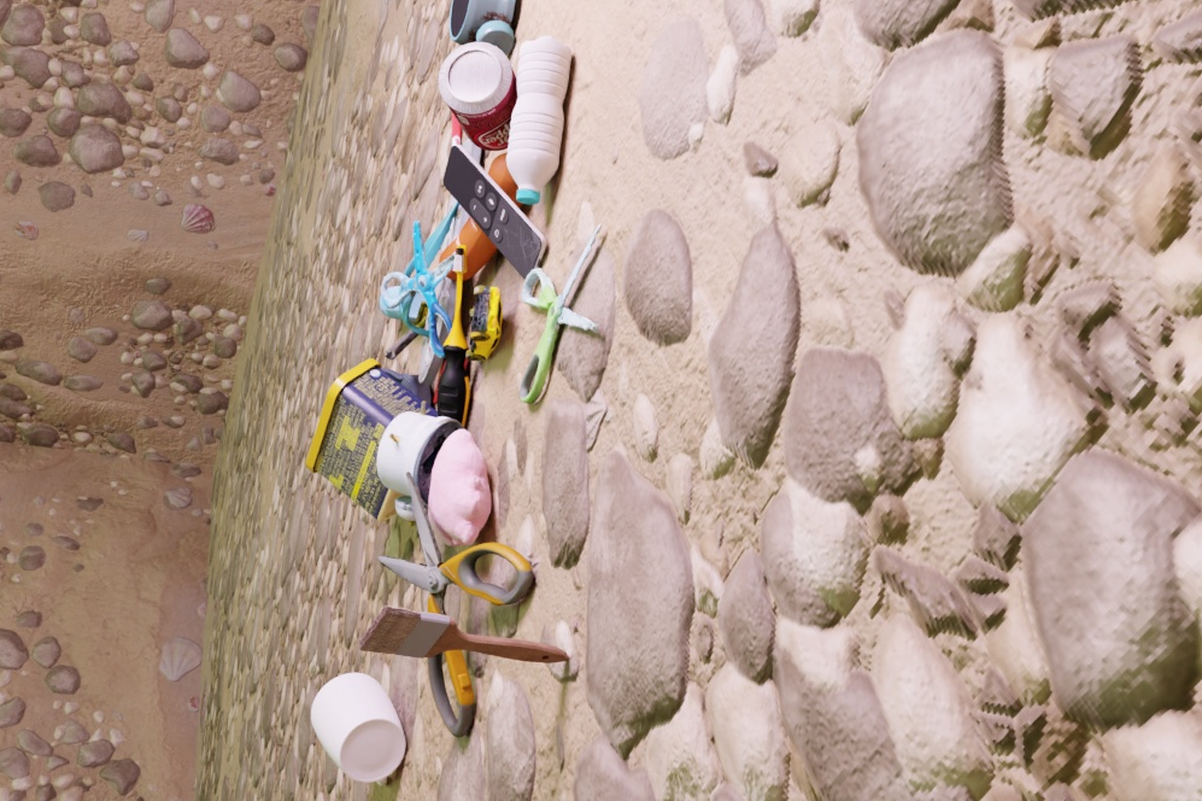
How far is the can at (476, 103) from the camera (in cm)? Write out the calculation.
Opposite edges: (485, 42), (485, 150)
True span ≈ 9.6 cm
Span in the image = 150 − 42 = 108 px
Focal length ≈ 1110 px
Depth = focal length × true span / span in the image = 1110 × 9.6 / 108 = 98.7 cm
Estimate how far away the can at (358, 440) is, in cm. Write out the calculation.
Opposite edges: (409, 374), (362, 508)
True span ≈ 14.7 cm
Span in the image = √((409 − 362)² + (508 − 374)²) = 142 px
Depth = focal length × true span / span in the image = 1110 × 14.7 / 142 = 114.9 cm
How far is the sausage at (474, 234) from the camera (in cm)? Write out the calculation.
Opposite edges: (503, 153), (446, 258)
True span ≈ 11.0 cm
Span in the image = √((503 − 446)² + (258 − 153)²) = 119 px
Depth = focal length × true span / span in the image = 1110 × 11.0 / 119 = 102.6 cm
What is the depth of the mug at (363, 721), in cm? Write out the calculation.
Opposite edges: (333, 678), (384, 780)
True span ≈ 11.5 cm
Span in the image = √((384 − 333)² + (780 − 678)²) = 114 px
Depth = focal length × true span / span in the image = 1110 × 11.5 / 114 = 112.0 cm
